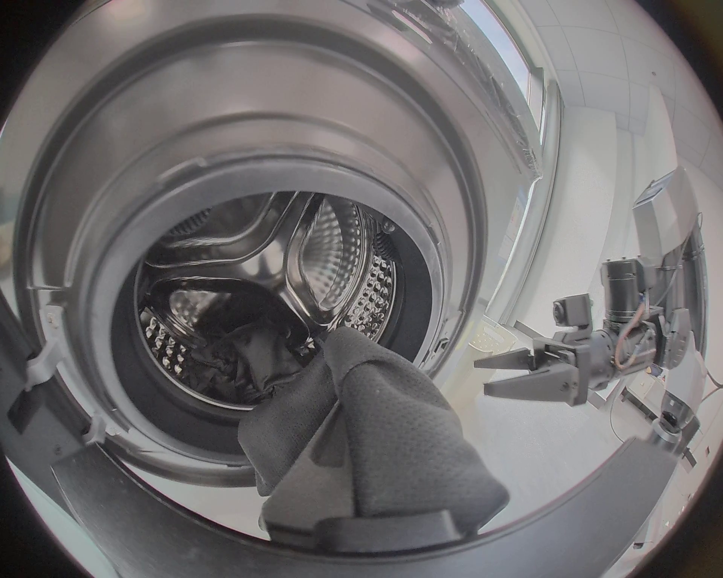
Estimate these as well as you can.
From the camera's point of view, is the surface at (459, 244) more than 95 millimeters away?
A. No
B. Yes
B
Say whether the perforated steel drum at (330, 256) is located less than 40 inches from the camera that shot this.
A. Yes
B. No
A
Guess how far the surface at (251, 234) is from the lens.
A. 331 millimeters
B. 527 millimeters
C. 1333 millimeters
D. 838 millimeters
A
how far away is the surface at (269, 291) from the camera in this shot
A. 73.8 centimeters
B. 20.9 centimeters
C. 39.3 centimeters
C
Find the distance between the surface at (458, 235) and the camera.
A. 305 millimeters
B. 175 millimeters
B
